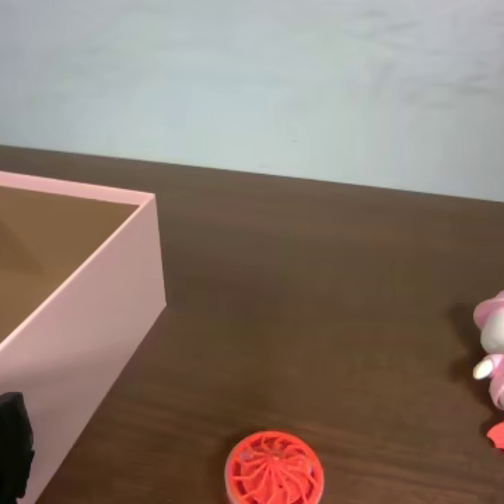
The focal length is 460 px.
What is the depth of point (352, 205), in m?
0.560
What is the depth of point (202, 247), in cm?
46.8
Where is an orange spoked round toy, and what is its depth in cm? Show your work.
Position in the image: (273, 466)
Edge pixels: (226, 467), (321, 467)
Size in pixels = 321 - 226 = 95 px
Real size ≈ 5.1 cm
Distance = focal length · real size / size in pixels = 460 · 5.1 / 95 = 24.7 cm
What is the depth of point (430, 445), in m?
0.280
